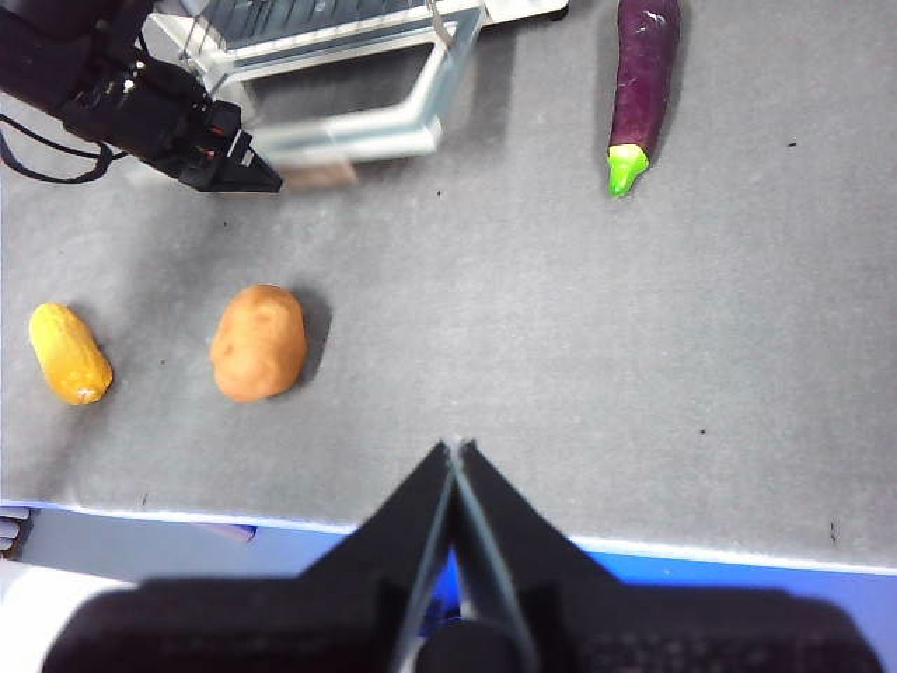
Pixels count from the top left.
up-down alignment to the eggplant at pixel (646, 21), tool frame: up by 0.11 m
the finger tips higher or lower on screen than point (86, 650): higher
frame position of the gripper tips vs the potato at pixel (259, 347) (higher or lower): lower
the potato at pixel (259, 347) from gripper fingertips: 0.34 m
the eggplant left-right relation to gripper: right
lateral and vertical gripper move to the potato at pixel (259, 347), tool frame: left by 0.14 m / down by 0.10 m
